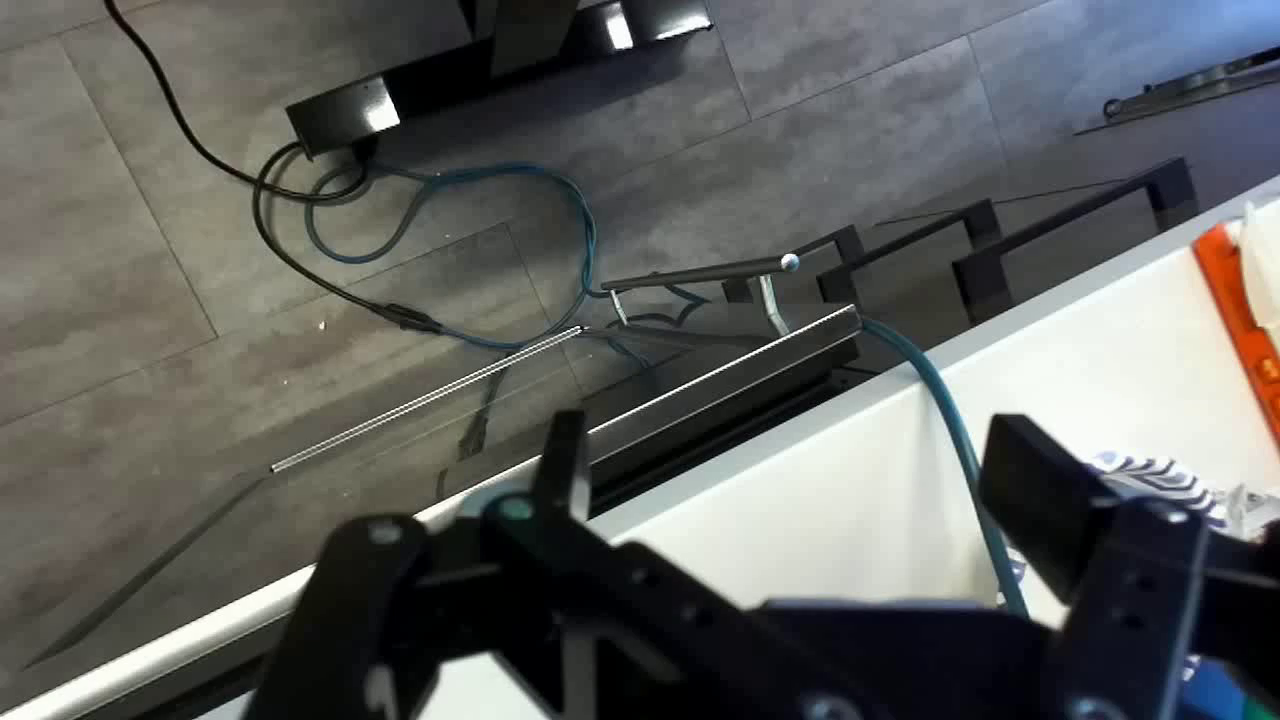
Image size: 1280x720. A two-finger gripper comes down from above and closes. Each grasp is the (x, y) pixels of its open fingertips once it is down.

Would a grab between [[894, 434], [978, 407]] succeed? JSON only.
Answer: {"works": true}

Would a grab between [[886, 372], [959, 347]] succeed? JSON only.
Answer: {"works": false, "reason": "misses"}

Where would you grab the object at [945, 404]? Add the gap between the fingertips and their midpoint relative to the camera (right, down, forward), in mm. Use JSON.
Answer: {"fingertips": [[906, 423], [968, 408]], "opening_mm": 38, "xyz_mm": [159, 29, 399]}

